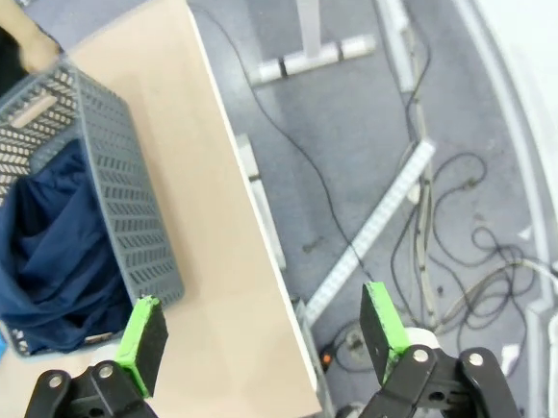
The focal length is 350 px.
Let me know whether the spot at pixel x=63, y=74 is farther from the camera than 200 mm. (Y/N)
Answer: Y
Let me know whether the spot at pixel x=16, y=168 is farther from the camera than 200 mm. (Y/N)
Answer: Y
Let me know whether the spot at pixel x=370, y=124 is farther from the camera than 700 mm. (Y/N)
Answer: Y
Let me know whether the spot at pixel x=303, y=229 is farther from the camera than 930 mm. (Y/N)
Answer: Y
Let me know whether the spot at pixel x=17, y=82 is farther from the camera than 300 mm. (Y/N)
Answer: Y
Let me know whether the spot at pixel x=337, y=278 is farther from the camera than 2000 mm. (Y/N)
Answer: N
